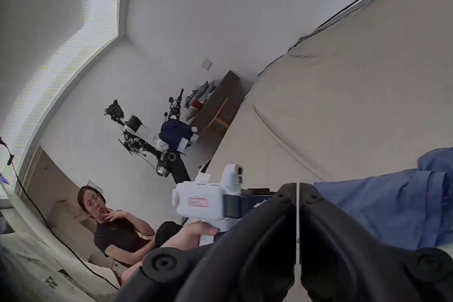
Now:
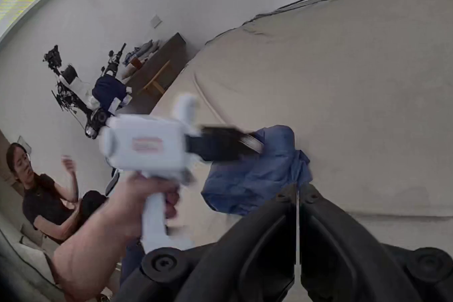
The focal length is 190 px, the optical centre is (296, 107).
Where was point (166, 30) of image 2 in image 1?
[218, 70]
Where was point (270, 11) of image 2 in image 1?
[310, 32]
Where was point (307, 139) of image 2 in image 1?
[364, 151]
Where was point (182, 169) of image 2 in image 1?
moved
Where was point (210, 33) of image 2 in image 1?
[259, 65]
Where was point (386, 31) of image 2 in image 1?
[419, 25]
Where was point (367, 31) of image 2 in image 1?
[401, 31]
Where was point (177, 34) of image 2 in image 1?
[230, 72]
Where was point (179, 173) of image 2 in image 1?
moved
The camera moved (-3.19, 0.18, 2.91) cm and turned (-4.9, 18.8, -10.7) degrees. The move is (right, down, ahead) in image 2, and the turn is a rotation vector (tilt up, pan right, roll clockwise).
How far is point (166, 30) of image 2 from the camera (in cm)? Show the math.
Same point in image 1: (218, 70)
Lens distortion: too large to triangulate
Depth by eye ≈ 155.8 cm
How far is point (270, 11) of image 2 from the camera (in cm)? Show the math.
Same point in image 1: (310, 32)
Lens distortion: too large to triangulate
Depth by eye ≈ 132.0 cm
